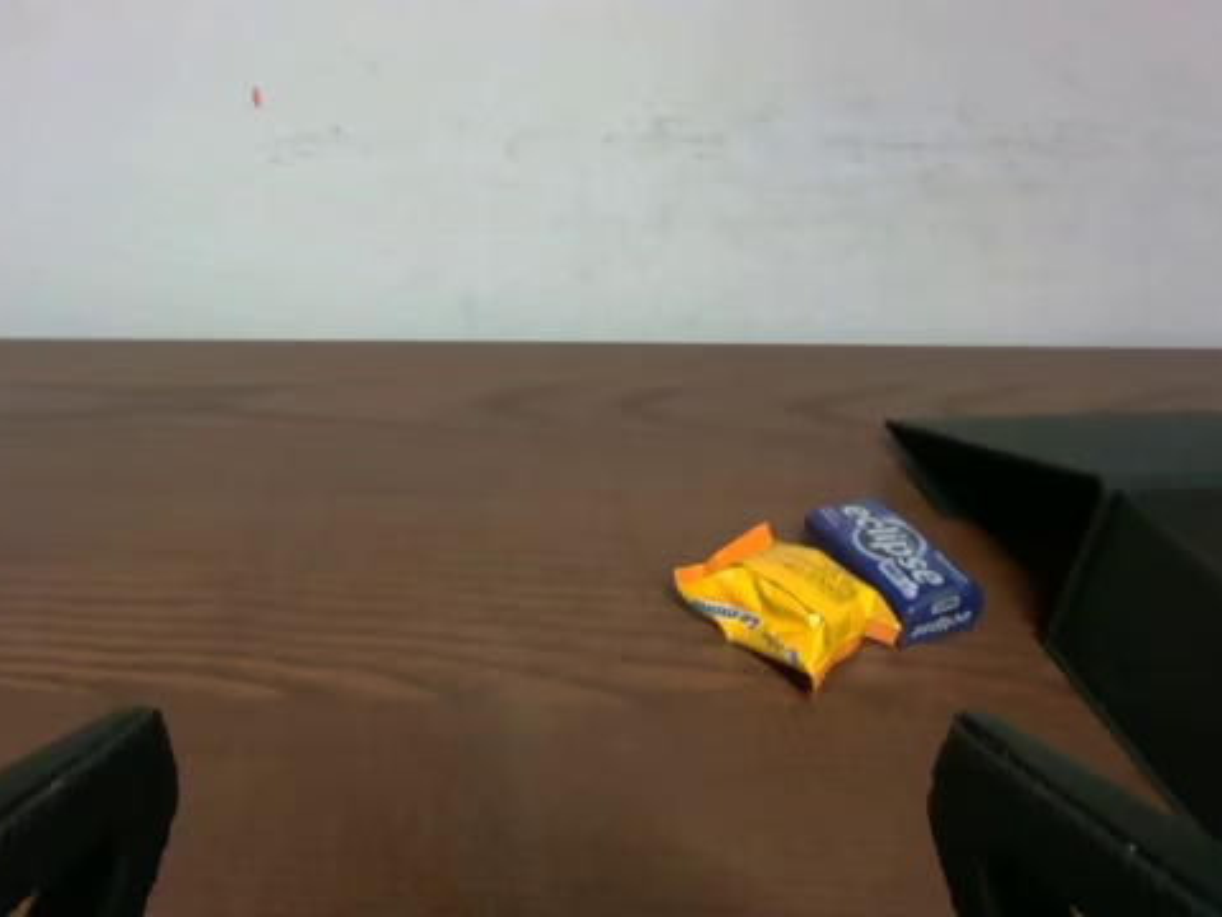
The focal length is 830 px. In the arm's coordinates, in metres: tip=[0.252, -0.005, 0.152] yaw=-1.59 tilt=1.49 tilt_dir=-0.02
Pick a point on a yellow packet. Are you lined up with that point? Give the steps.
Yellow packet: pixel (785, 602)
Spot straight below the gripper: below the picture
Gap right in the picture: about 0.096 m
Gap up in the picture: about 0.190 m
Picture right, in the arm's axes = (cos(yaw), sin(yaw)) = (cos(-1.59), sin(-1.59)) = (-0.019, -1.000)
Picture up, in the arm's axes = (-sin(yaw), cos(yaw)) = (1.000, -0.019)
Move = gap right * picture right + gap up * picture up = 0.096 * (-0.019, -1.000) + 0.190 * (1.000, -0.019) = (0.188, -0.100) m
Goal = tip + move = (0.252, -0.005) + (0.188, -0.100) = (0.440, -0.105) m
Distance to move = sqrt(0.188^2 + (-0.100)^2) = 0.213 m
Lined up (within 0.02 m)? 0.213 >= 0.02, so no
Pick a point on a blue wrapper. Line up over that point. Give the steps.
Blue wrapper: pixel (864, 536)
Spot straight below the gripper: below the picture
Gap right in the picture: about 0.143 m
Gap up in the picture: about 0.235 m
Picture right, in the arm's axes = (cos(yaw), sin(yaw)) = (cos(-1.59), sin(-1.59)) = (-0.019, -1.000)
Picture up, in the arm's axes = (-sin(yaw), cos(yaw)) = (1.000, -0.019)
Move = gap right * picture right + gap up * picture up = 0.143 * (-0.019, -1.000) + 0.235 * (1.000, -0.019) = (0.232, -0.147) m
Goal = tip + move = (0.252, -0.005) + (0.232, -0.147) = (0.484, -0.152) m
Distance to move = sqrt(0.232^2 + (-0.147)^2) = 0.275 m
Already lined up (within 0.02 m)? 0.275 >= 0.02, so no
